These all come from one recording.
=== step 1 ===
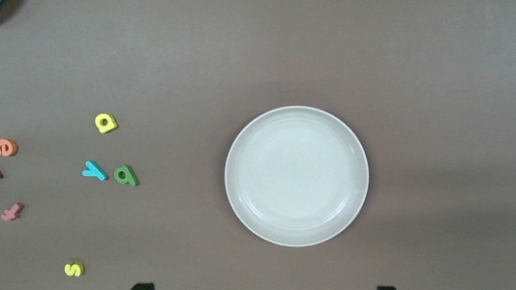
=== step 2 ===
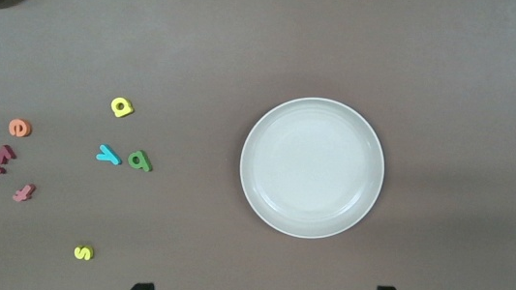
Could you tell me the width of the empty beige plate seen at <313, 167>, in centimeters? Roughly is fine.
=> 20 cm.
